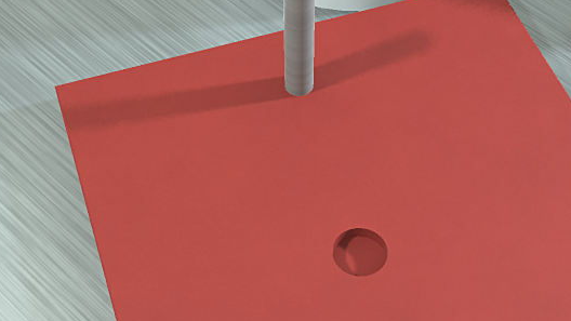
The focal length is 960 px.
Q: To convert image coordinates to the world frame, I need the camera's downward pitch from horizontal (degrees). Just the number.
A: 54
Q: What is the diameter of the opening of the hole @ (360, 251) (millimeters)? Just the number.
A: 16
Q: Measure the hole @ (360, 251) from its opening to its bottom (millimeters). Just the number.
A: 5
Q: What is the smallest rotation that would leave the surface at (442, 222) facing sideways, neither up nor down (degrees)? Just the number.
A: 90
